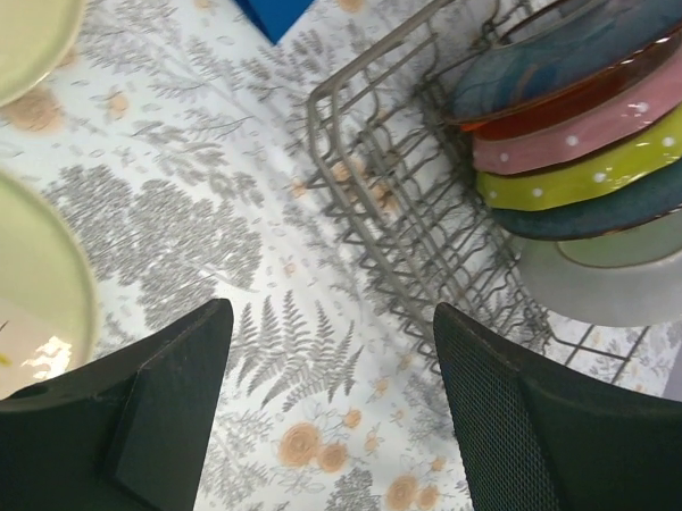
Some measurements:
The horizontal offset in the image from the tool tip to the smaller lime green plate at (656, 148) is 9.1 inches right.
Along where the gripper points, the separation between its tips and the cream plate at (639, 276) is 6.0 inches.
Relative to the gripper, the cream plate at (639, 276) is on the right.
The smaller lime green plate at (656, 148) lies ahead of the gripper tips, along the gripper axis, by 7.1 inches.
